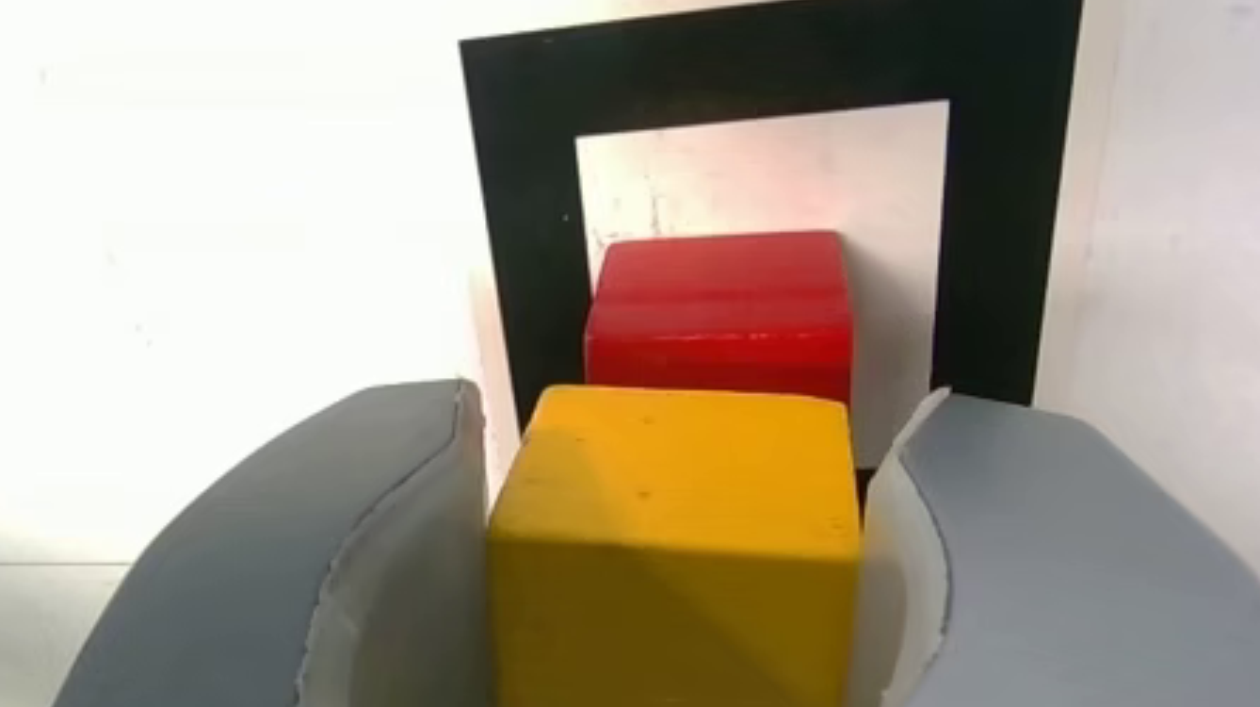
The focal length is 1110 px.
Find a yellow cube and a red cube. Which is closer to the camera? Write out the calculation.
Yellow cube: at (670, 592), depth ≈ 11.1 cm
Red cube: at (721, 315), depth ≈ 16.5 cm
Depths: 11.1 < 16.5
Closer to the camera: yellow cube
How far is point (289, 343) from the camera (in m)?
0.226
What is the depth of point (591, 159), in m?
0.193
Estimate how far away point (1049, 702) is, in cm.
6.7
